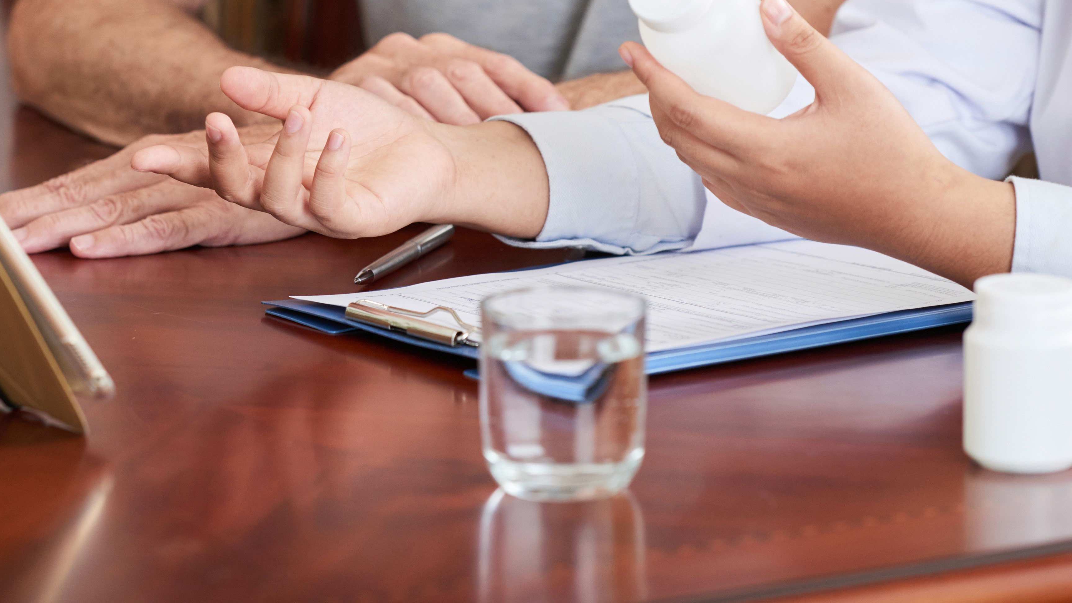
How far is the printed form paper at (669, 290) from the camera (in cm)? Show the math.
Edge pixels: (308, 299), (971, 295)
Physical size across the line of sight ~ 34.4 cm
Apparent size = sqrt((971 - 308)**2 + (299 - 295)**2) = 663 px
Focal length ~ 3450 px
Depth = focal length * physical size / apparent size = 3450 * 34.4 / 663 = 179.0 cm
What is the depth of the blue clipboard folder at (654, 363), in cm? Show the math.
Edge pixels: (265, 314), (973, 318)
Physical size across the line of sight ~ 35.1 cm
Apparent size = sqrt((973 - 265)**2 + (318 - 314)**2) = 708 px
Depth = focal length * physical size / apparent size = 3450 * 35.1 / 708 = 171.0 cm
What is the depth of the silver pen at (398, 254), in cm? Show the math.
Edge pixels: (354, 282), (453, 225)
Physical size across the line of sight ~ 6.3 cm
Apparent size = sqrt((453 - 354)**2 + (282 - 225)**2) = 114 px
Depth = focal length * physical size / apparent size = 3450 * 6.3 / 114 = 190.7 cm
